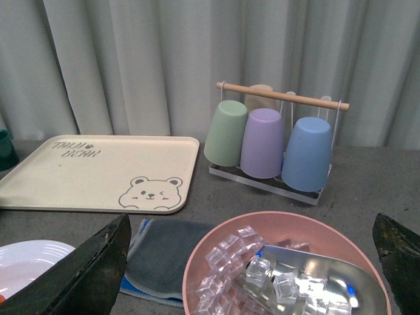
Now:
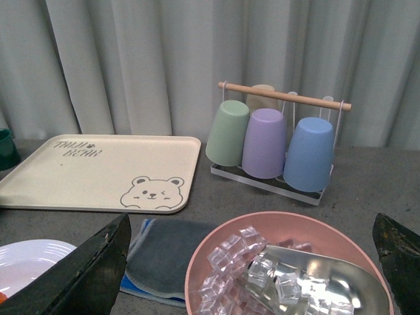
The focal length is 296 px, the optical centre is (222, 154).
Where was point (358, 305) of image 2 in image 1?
[356, 305]
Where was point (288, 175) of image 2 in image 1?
[287, 175]
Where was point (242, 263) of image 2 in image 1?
[240, 263]
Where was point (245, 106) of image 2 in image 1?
[243, 106]
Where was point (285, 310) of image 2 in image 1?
[282, 309]
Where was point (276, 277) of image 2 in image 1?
[274, 277]
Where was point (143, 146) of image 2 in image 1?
[141, 147]
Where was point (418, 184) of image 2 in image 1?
[416, 183]
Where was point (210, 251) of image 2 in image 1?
[208, 251]
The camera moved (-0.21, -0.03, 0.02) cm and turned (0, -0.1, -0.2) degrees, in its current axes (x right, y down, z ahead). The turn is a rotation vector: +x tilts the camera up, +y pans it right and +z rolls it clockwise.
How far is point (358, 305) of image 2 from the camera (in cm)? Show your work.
In image 1: (356, 305)
Lens distortion: small
With the camera's turn undone = (356, 305) rotated by (0, 0.1, 0.2) degrees = (356, 306)
Shift in x = 356 - 358 = -2 px, too small to triangulate
Depth ~ 27.8 cm
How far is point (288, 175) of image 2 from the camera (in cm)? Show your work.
In image 1: (287, 175)
Lens distortion: small
With the camera's turn undone = (287, 175) rotated by (0, 0.1, 0.2) degrees = (287, 175)
Shift in x = 287 - 288 = -1 px, too small to triangulate
Depth ~ 50.2 cm
